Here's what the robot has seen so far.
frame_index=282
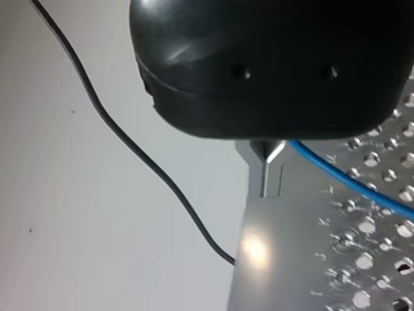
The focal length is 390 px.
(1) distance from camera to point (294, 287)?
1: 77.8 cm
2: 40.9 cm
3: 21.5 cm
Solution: 3: 21.5 cm
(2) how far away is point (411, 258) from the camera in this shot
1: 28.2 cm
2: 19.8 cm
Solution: 2: 19.8 cm
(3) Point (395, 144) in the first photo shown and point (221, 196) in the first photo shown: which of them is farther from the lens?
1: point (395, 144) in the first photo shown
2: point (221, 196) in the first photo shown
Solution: 2: point (221, 196) in the first photo shown
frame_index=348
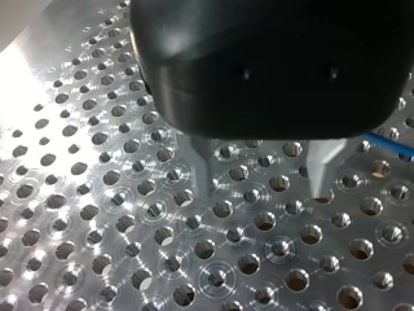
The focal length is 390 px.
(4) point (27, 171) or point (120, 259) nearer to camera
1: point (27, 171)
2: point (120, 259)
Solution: 2: point (120, 259)
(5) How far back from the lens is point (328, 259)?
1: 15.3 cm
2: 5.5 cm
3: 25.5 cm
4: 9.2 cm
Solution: 1: 15.3 cm
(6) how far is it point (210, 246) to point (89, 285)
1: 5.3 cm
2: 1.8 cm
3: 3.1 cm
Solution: 1: 5.3 cm
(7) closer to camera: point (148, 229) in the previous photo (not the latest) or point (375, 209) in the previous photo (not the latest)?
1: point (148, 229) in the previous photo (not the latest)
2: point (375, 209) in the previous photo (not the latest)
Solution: 2: point (375, 209) in the previous photo (not the latest)
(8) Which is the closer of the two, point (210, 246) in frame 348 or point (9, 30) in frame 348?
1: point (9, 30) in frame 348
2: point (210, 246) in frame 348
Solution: 2: point (210, 246) in frame 348
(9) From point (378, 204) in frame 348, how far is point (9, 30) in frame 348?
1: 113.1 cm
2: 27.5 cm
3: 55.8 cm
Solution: 2: 27.5 cm
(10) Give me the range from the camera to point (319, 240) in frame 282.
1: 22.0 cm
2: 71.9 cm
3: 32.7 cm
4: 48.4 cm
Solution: 1: 22.0 cm
